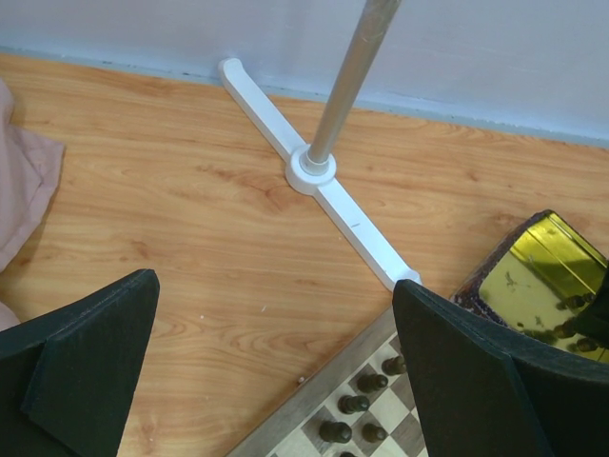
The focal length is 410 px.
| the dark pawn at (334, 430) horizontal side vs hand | right |
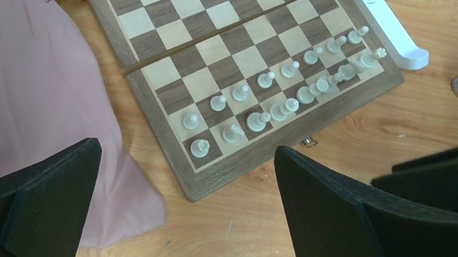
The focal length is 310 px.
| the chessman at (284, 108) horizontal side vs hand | right |
